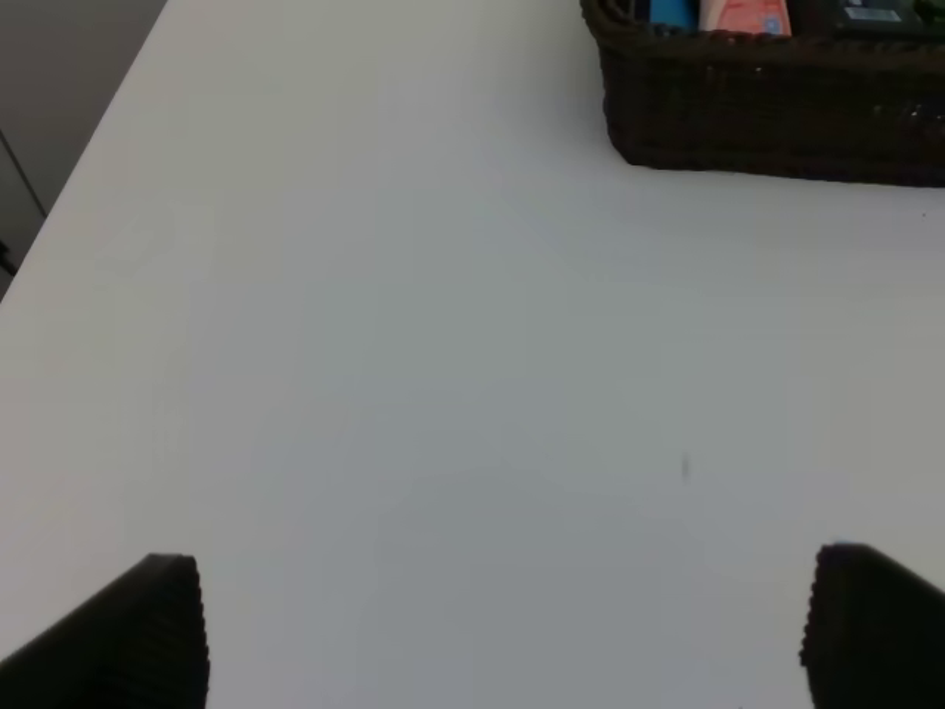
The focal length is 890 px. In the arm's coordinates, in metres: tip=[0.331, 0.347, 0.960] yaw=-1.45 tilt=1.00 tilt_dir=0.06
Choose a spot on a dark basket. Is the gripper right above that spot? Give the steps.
Dark basket: pixel (768, 111)
Going straight down, the gripper lands: below the picture
Gap right in the picture ≈ 0.164 m
Gap up in the picture ≈ 0.322 m
Picture right, in the arm's axes = (cos(yaw), sin(yaw)) = (cos(-1.45), sin(-1.45)) = (0.121, -0.993)
Picture up, in the arm's axes = (-sin(yaw), cos(yaw)) = (0.993, 0.121)
Move = gap right · picture right + gap up · picture up = 0.164 · (0.121, -0.993) + 0.322 · (0.993, 0.121) = (0.340, -0.124) m
New position = tip + move = (0.331, 0.347) + (0.340, -0.124) = (0.671, 0.223) m
Distance to move = √(0.340² + (-0.124)²) = 0.362 m
Lined up (within 0.02 m)? 0.362 ≥ 0.02, so no
